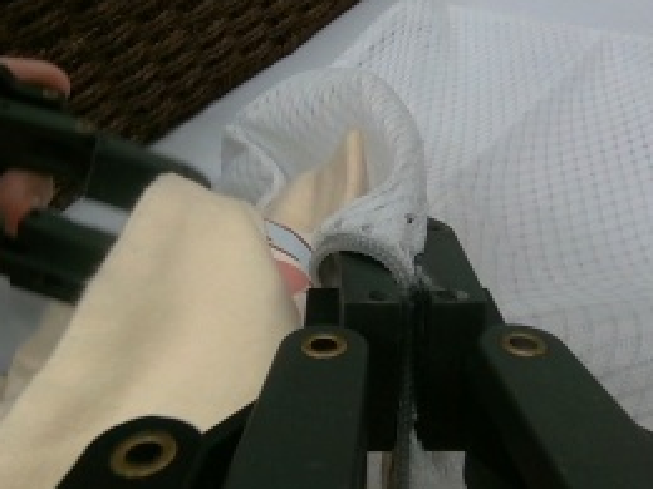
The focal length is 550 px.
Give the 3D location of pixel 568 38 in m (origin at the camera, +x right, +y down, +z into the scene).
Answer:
(0.134, -0.114, 0.292)

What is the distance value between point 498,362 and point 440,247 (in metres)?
0.036

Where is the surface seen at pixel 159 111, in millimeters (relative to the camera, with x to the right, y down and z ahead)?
(-94, -75, 315)

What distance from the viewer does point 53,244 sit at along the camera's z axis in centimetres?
13.9

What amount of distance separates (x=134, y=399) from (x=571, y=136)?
21.5 centimetres

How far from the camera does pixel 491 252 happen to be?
211 millimetres

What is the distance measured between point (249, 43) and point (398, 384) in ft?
0.970

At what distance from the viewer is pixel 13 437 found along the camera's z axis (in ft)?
0.329

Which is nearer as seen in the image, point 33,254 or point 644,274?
point 33,254

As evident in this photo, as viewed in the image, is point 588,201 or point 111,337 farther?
point 588,201

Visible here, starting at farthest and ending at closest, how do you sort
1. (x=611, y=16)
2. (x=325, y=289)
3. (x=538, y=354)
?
(x=611, y=16) → (x=325, y=289) → (x=538, y=354)

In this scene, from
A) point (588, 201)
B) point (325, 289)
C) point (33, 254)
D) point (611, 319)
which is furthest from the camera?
point (588, 201)

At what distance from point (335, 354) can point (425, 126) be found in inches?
8.67

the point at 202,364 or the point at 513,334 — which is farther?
the point at 202,364

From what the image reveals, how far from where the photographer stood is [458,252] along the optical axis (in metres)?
0.099

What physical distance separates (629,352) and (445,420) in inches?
4.53

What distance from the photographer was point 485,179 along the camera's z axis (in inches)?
9.37

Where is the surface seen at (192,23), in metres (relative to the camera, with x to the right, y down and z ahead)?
(-0.074, -0.123, 0.306)

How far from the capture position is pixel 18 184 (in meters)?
0.184

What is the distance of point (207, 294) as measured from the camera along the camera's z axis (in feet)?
0.423

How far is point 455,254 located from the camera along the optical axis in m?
0.097

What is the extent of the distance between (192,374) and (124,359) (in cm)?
1.4

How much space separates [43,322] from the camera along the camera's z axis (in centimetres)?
24.9
